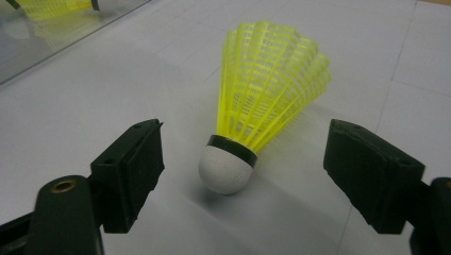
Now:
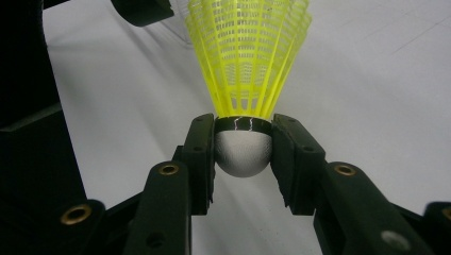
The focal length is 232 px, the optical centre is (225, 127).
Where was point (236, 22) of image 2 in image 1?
moved
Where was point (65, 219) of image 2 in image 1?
on the gripper
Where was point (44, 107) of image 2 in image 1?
out of view
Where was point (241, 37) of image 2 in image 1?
moved
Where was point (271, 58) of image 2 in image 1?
moved
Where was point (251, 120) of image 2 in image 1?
moved
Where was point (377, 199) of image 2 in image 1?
on the gripper
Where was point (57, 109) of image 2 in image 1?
out of view
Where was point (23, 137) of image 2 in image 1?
out of view
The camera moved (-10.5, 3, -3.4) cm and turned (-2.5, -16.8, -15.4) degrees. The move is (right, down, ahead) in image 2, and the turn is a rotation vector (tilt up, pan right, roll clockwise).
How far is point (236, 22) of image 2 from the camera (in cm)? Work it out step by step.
Same point in image 1: it moved, so can't triangulate
Estimated depth ≈ 8.5 cm
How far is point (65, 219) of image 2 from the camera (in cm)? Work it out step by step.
Same point in image 1: it moves with the camera, so can't triangulate
Estimated depth ≈ 5.3 cm
